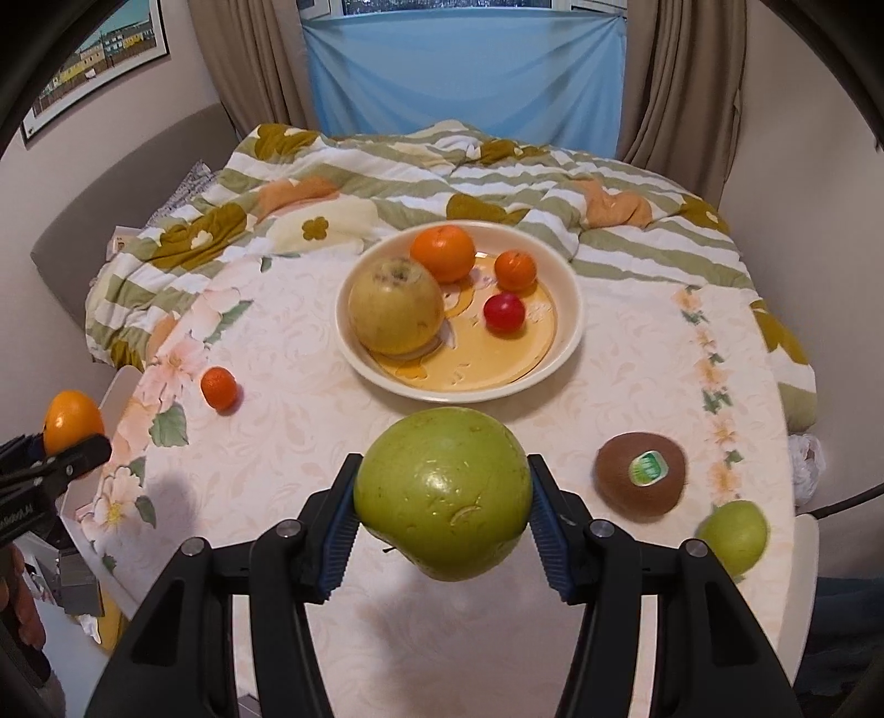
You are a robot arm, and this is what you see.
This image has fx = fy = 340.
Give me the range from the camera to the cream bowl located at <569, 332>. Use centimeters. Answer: Around 23.5 centimeters.
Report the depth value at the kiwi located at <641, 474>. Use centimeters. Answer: Maybe 16.3 centimeters.
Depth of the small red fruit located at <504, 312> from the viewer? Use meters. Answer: Depth: 0.247 meters.
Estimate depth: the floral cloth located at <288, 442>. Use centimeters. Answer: Around 23.1 centimeters.
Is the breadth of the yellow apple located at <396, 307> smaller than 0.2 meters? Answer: yes
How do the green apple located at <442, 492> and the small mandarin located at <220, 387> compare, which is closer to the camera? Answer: The green apple is closer to the camera.
